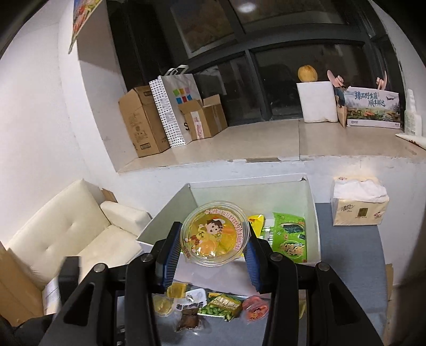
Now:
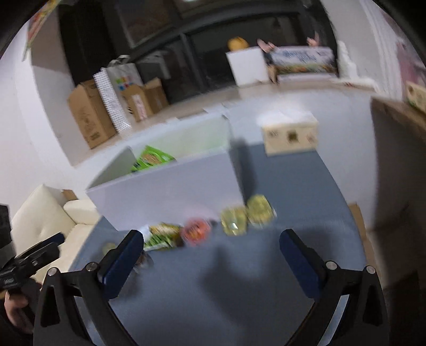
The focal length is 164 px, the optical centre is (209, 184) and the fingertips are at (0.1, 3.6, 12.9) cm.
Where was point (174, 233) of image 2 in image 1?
[234, 308]
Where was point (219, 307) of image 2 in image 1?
out of view
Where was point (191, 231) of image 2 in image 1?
[252, 312]
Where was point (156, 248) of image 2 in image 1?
[213, 316]
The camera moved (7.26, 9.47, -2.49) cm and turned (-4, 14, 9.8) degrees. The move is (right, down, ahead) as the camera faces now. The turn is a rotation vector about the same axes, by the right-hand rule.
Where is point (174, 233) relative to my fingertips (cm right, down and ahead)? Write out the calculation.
Match in image 1: (234, 308)
Lens distortion: too large to triangulate
Depth by eye ≈ 23.9 cm
Right of the camera ≈ -5.4 cm
Down from the camera ≈ 7.5 cm
From the fingertips = (right, down, depth) - fingertips = (-5.4, 7.5, 23.9) - (0.1, 3.6, 12.9) = (-5.5, 3.9, 11.0) cm
Would closing now pinch that exact spot? no
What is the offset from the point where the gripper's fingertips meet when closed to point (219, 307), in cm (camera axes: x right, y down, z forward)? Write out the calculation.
Match in image 1: out of view, so can't triangulate
Depth by eye ≈ 15.3 cm
Right of the camera ≈ 1.1 cm
Down from the camera ≈ 14.5 cm
From the fingertips = (right, down, depth) - fingertips = (1.1, 14.5, 15.3) - (0.1, 3.6, 12.9) = (1.0, 10.9, 2.4) cm
Would closing now pinch that exact spot? no
